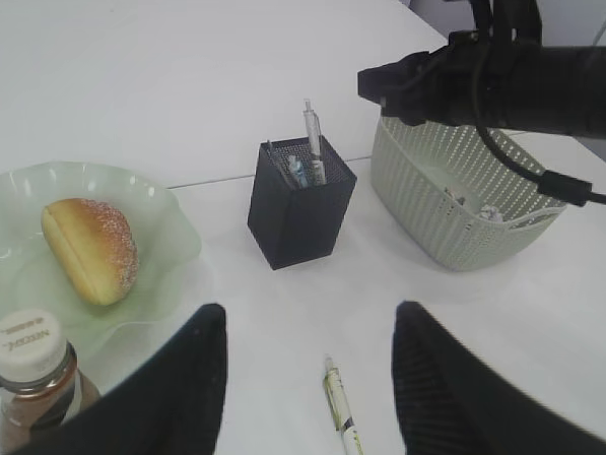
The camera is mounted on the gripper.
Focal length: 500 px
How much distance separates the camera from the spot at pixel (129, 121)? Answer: 63.7 centimetres.
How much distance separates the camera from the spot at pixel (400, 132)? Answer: 63.4 centimetres.
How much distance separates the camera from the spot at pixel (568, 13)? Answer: 100.1 centimetres.
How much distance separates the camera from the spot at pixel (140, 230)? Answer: 48.0 centimetres.
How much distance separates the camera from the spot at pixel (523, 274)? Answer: 57.6 centimetres.
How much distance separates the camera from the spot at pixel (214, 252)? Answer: 51.2 centimetres.
